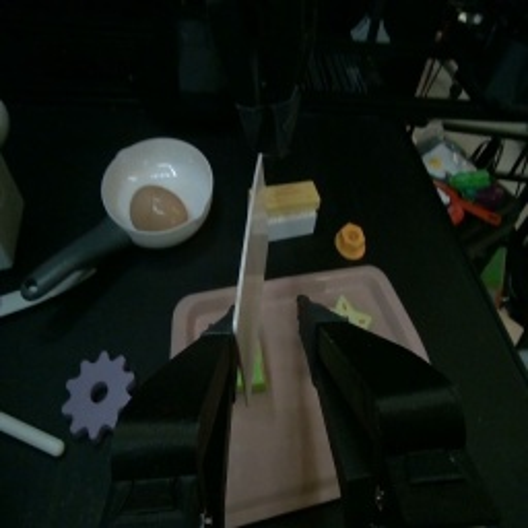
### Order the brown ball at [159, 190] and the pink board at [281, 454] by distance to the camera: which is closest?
pink board

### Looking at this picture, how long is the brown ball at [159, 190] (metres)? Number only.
0.056

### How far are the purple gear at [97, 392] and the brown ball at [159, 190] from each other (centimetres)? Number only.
15.8

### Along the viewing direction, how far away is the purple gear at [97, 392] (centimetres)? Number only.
26.9

